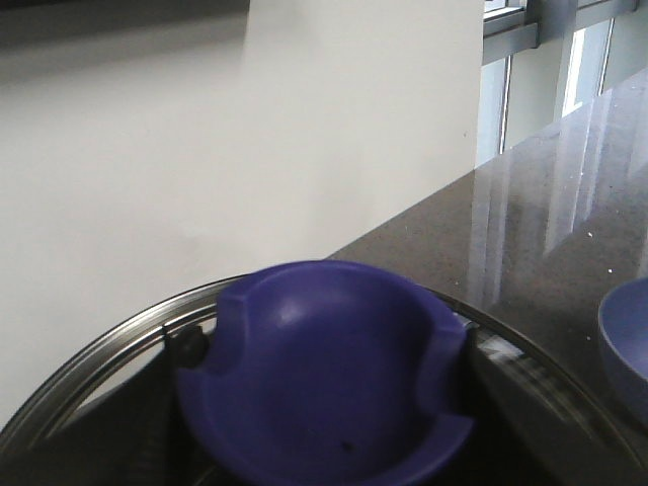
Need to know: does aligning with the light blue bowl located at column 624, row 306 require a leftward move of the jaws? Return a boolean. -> false
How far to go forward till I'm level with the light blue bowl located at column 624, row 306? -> 23 cm.
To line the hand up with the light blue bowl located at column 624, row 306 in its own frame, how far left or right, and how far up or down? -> Right by 23 cm; down by 12 cm.
